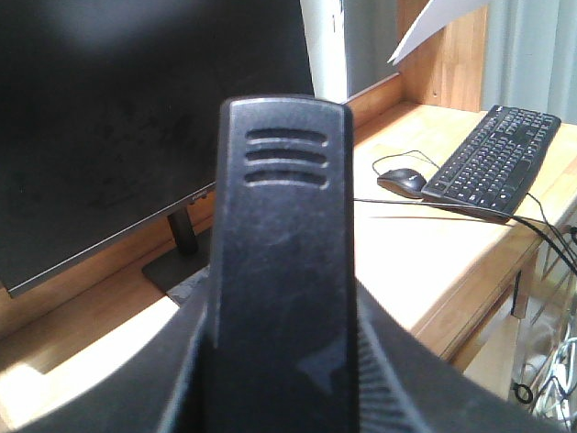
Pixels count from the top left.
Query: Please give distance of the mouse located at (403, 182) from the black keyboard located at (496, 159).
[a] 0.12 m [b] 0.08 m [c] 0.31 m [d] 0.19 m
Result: d
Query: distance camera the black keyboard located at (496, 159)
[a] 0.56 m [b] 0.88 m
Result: b
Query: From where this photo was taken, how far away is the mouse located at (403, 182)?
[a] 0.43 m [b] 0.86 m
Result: b
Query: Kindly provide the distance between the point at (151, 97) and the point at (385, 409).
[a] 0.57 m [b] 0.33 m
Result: a
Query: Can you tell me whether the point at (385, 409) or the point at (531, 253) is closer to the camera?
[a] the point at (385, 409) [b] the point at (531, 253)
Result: a
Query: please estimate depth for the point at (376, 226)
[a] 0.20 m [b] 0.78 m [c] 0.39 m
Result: b
